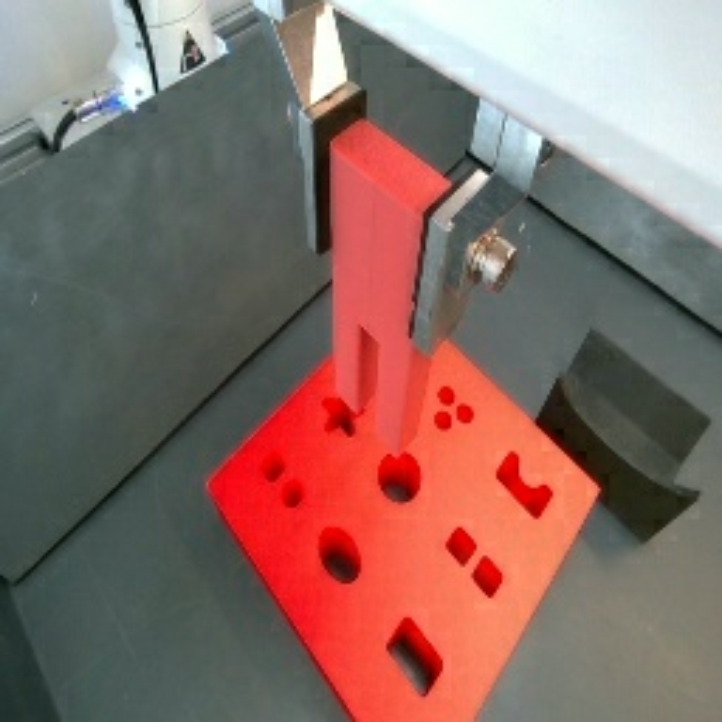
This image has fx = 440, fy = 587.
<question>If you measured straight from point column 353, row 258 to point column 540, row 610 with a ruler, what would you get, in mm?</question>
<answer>Around 320 mm</answer>
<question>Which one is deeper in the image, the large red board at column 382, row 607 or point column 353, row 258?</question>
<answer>The large red board at column 382, row 607</answer>
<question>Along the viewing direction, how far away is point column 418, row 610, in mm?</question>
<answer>Around 315 mm</answer>
